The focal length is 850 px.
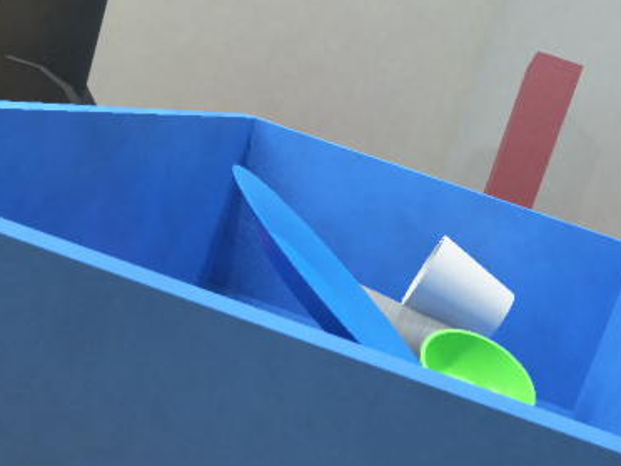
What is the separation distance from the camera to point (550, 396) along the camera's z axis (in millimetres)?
783

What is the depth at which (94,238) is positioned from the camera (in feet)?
1.854

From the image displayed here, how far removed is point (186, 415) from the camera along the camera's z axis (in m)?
0.223

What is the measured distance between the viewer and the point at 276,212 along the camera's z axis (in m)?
0.605

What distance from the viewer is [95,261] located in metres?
0.228

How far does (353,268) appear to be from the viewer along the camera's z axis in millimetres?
812

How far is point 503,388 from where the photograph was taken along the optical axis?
0.565 m

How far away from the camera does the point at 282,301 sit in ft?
2.729
